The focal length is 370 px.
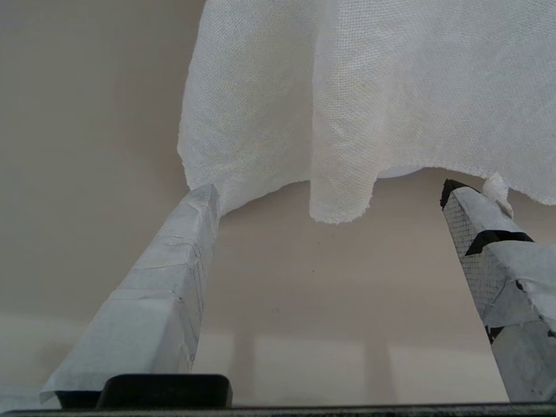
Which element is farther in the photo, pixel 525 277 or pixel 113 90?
pixel 113 90

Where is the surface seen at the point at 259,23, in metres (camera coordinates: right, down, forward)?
(-0.005, -0.055, 0.112)

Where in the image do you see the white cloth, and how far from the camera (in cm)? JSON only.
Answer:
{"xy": [421, 87], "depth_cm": 12.0}

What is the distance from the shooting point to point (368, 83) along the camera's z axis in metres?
0.102

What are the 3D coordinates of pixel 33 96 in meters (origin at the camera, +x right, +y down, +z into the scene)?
(-0.117, -0.054, 0.186)

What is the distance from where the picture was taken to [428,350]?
182mm

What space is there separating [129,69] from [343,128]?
12.8cm

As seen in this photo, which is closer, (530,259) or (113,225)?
(530,259)

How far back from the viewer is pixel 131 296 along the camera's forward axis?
0.268 ft

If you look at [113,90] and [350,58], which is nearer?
[350,58]

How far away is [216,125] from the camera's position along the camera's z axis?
0.471ft

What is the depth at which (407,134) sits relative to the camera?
0.460 ft

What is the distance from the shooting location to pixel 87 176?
0.184 metres

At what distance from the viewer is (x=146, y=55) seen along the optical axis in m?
0.186

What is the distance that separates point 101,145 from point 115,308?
5.03 inches

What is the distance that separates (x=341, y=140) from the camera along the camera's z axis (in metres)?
0.112

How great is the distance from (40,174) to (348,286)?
6.23 inches

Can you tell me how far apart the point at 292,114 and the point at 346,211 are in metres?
0.045
